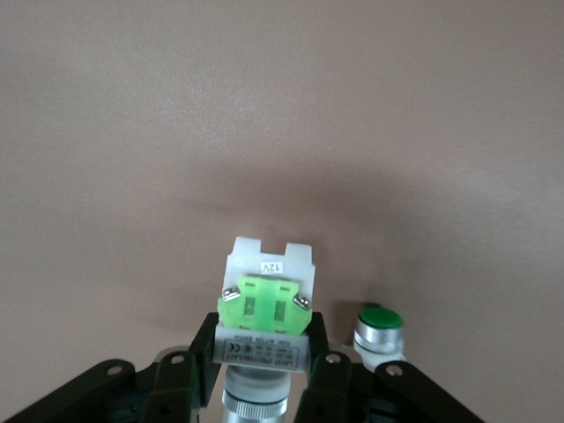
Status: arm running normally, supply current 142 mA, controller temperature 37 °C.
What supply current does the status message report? 142 mA
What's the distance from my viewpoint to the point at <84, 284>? ~21.2 cm
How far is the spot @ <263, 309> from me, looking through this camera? ~13.8 cm
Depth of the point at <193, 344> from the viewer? ~13.1 cm
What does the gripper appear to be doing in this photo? It seems to be holding or picking up a small electrical part with a white and bright green body.
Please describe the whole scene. Two black gripper fingers reach in from the bottom of the photo around a small electrical part with a white and bright green body and a silver collar. To the right is another small part with a green cap and a silver ring. The rest of the view is a plain, pale brownish surface with soft shadows.
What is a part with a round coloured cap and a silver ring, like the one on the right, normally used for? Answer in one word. Switching
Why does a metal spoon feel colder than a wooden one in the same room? Metal conducts heat away from your hand faster than wood does.
